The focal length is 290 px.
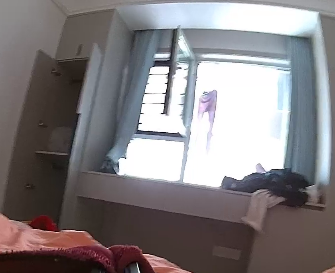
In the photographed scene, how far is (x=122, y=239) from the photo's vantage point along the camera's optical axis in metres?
2.380

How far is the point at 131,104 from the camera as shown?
2586mm

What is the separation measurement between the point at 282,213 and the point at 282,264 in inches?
12.05

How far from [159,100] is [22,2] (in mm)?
1530

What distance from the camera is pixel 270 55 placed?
8.446ft

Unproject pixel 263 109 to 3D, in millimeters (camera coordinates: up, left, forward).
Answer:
(278, -917, 2713)

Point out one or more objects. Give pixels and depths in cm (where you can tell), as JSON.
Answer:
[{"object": "open grey wardrobe", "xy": [51, 140], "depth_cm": 241.1}, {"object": "window seat", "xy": [190, 196]}]

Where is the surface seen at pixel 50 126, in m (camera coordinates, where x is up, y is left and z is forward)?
(0.113, 1.017, 2.450)

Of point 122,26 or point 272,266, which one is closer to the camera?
point 272,266

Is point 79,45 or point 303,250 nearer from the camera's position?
point 303,250

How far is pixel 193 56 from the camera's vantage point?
2.805 m

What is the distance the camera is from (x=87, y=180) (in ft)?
6.820

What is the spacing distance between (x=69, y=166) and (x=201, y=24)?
1.756m

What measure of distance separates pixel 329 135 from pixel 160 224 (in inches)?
58.88

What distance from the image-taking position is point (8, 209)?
1989mm

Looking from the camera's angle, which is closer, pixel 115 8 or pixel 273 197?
pixel 273 197

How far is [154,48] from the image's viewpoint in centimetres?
279.9

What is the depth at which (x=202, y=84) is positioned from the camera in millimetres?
2914
